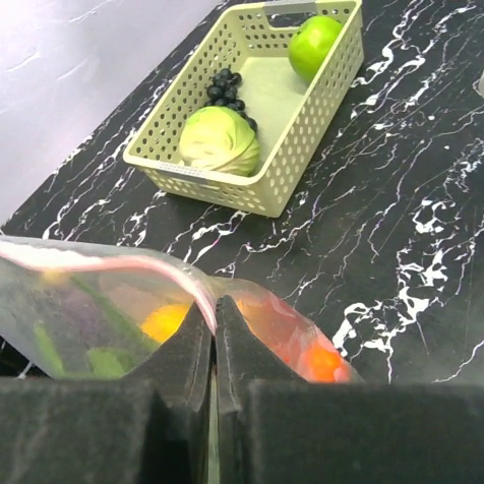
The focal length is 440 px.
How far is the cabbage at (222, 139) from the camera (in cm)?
50.6
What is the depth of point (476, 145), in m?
0.454
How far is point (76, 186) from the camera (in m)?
0.708
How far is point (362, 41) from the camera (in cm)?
55.5
